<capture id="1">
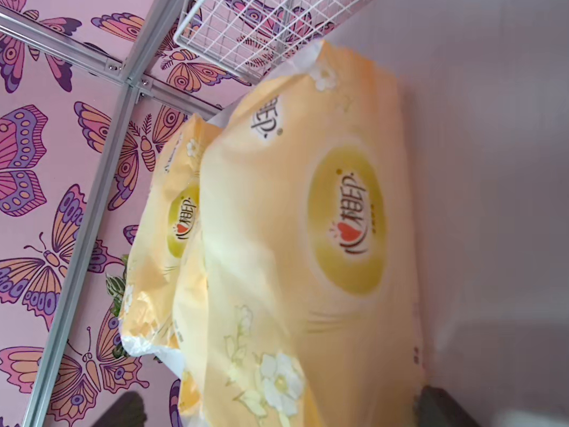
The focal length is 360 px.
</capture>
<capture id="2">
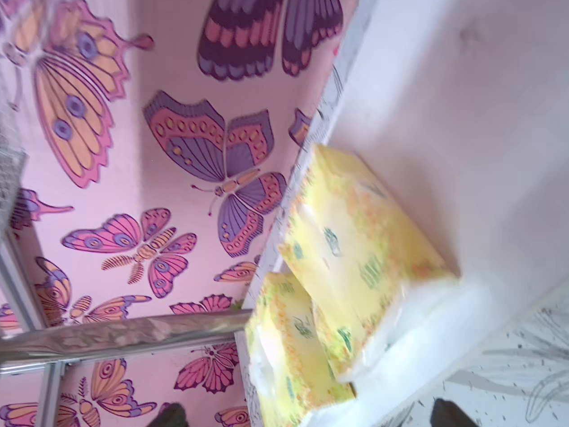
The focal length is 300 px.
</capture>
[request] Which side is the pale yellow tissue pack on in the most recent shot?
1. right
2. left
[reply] 1
